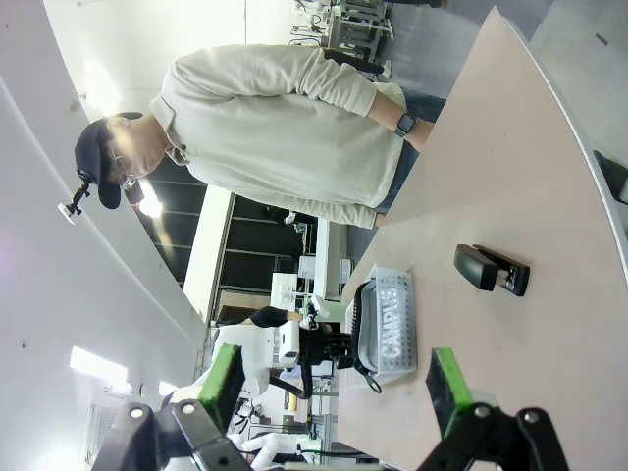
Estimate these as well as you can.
real distance the surface at (87, 219) to the stapler at (491, 270) (metres):
2.9
range to the stapler at (491, 270) (metres):
0.3
depth difference (the surface at (87, 219) farther than the surface at (610, 277)) (metres):
2.2
which farther the surface at (131, 91) vs the surface at (83, 287):
surface at (131, 91)
sensor-to-surface at (359, 23) distance (metres):
3.5
estimated depth of the surface at (218, 266) (metres):
5.7
estimated 3D distance, the surface at (131, 91) to the surface at (35, 126) (metres):
2.4
